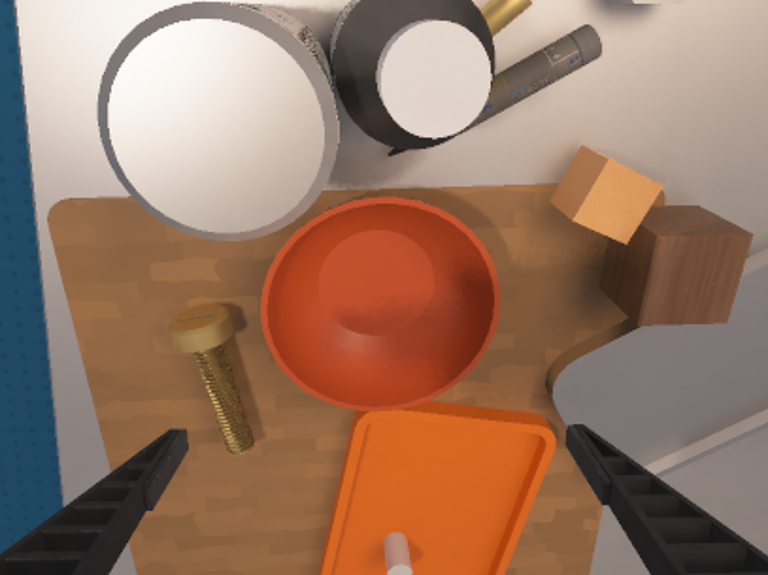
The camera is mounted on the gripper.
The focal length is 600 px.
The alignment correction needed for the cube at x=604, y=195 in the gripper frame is 4.2 in right and 2.3 in up.
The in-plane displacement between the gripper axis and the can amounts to 1.7 in left and 3.5 in up.
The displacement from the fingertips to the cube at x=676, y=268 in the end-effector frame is 5.5 in right, 1.0 in up and 4.5 in forward.
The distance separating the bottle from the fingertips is 4.1 in.
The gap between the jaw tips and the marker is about 7.2 in.
